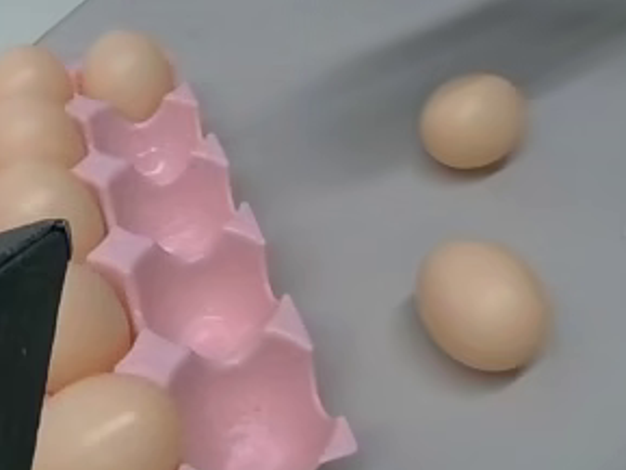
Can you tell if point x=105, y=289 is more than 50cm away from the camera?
No.
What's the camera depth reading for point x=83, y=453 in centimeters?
~21.0cm.
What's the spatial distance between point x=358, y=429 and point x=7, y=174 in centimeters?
~14.3cm.
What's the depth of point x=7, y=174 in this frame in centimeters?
~28.2cm.
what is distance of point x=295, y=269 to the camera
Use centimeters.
~31.8cm.
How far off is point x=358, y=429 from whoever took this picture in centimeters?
~26.5cm.
